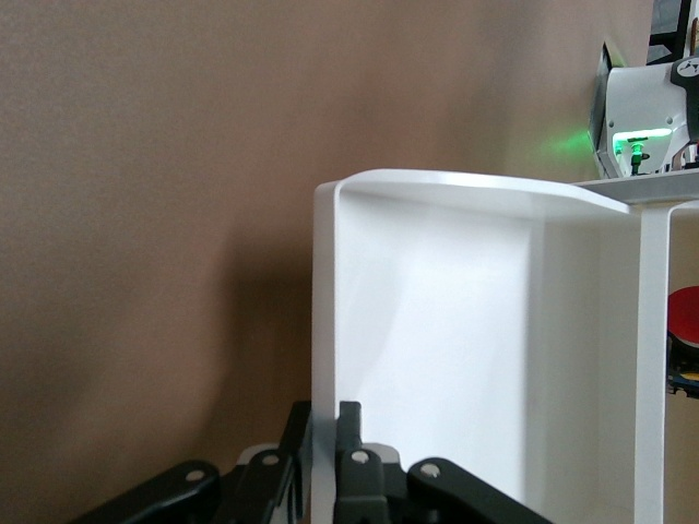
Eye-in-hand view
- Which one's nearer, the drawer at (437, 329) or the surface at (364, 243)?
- The surface at (364, 243), I think.
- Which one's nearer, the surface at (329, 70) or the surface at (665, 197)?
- The surface at (665, 197), I think.
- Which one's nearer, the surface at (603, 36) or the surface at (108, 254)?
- The surface at (108, 254), I think.
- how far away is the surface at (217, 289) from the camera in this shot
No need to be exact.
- I'd say 20 cm.
